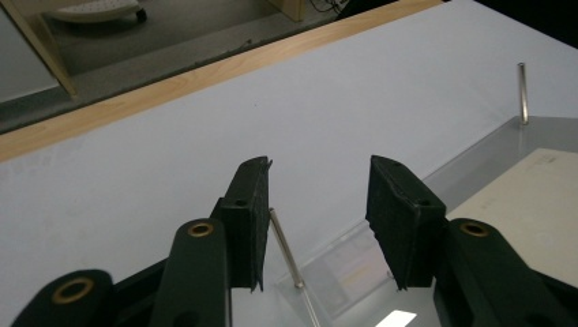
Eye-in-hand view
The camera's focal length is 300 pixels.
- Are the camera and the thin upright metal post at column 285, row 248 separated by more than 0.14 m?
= Yep
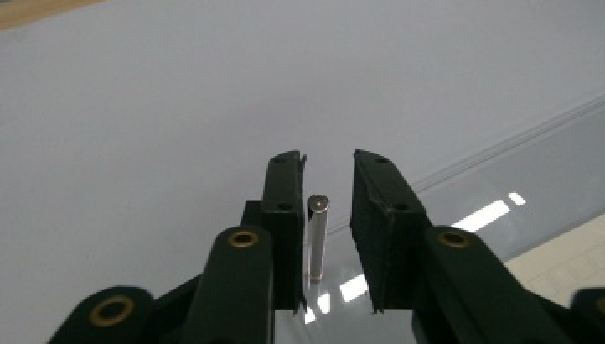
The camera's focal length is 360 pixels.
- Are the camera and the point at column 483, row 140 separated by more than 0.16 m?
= Yep
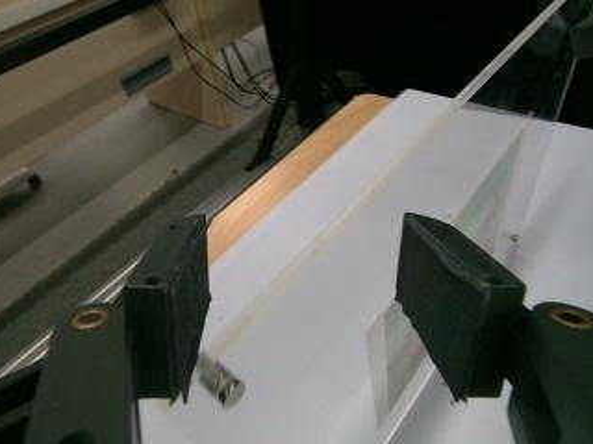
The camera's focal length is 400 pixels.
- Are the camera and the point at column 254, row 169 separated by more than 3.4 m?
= Nope
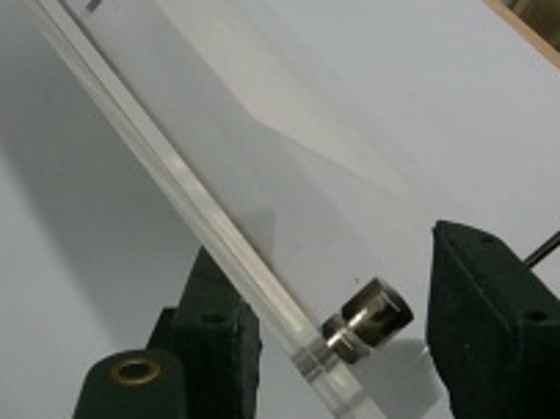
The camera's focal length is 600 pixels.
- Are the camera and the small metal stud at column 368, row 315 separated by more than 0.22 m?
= Nope
